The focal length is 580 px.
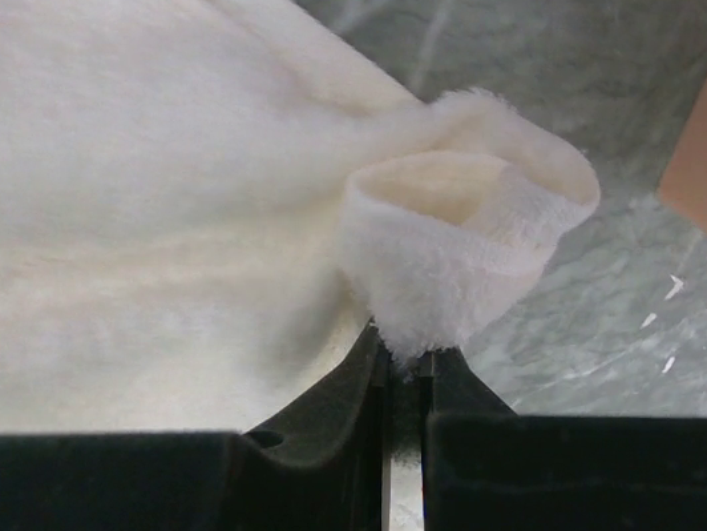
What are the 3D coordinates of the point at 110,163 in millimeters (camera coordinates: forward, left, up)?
(129, 50, 21)

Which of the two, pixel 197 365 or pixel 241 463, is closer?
pixel 241 463

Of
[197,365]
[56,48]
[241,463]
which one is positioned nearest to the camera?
[241,463]

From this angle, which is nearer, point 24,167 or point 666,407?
point 24,167

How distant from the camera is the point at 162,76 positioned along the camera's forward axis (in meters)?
0.125

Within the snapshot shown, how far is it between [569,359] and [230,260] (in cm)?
13.1

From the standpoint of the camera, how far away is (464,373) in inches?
3.99

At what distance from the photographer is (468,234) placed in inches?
4.99

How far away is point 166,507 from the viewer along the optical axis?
0.109ft

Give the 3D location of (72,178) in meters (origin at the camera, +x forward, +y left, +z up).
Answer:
(0.129, 0.058, 0.018)

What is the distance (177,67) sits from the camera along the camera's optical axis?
125 millimetres

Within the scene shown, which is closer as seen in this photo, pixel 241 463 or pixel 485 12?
pixel 241 463

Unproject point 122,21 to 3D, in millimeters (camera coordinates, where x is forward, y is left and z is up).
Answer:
(121, 45, 48)

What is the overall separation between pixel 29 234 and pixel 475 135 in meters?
0.101

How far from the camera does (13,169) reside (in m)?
0.125

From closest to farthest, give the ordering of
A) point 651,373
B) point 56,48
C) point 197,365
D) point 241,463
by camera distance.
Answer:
point 241,463, point 56,48, point 197,365, point 651,373

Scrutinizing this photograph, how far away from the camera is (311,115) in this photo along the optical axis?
0.438 ft

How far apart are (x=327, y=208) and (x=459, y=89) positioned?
1.81 inches

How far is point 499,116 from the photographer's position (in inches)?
5.58

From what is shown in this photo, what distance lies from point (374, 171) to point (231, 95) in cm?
3.5

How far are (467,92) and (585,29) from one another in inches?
1.43

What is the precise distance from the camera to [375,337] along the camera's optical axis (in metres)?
0.126

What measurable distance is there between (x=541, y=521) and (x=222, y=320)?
125 millimetres
